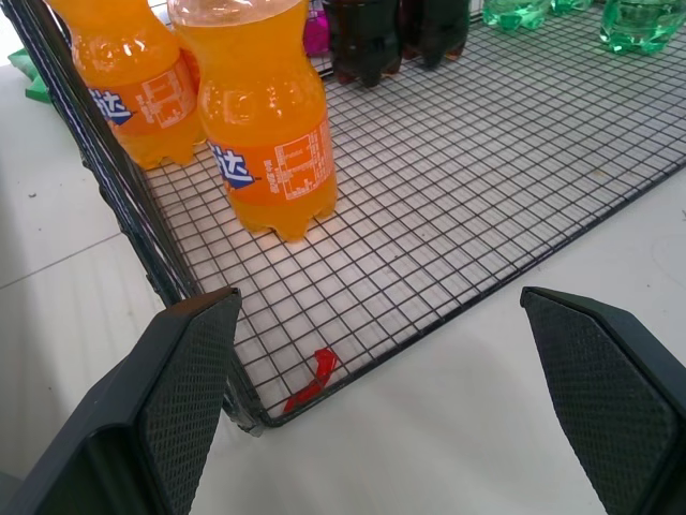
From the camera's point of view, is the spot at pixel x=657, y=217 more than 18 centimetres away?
Yes

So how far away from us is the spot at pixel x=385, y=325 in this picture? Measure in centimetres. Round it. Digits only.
20

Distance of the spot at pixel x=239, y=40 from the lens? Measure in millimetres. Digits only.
165

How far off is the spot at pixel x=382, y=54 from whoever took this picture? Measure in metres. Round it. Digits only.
0.32

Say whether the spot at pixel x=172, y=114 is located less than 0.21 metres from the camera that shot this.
No

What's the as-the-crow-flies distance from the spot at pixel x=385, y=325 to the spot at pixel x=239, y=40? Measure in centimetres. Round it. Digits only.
14

